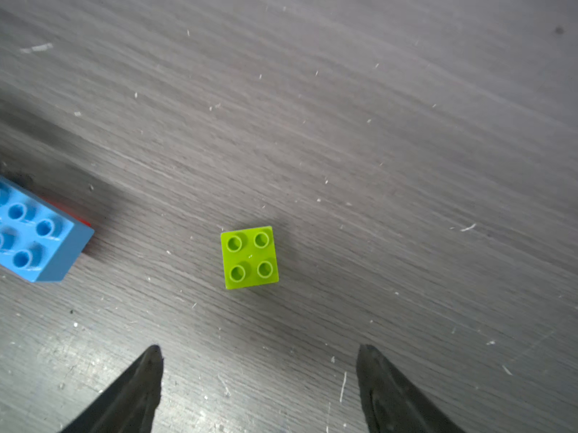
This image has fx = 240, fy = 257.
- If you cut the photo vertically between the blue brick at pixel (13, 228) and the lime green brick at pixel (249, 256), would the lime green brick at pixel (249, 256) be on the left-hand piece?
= no
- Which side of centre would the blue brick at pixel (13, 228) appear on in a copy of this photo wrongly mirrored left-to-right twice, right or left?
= left
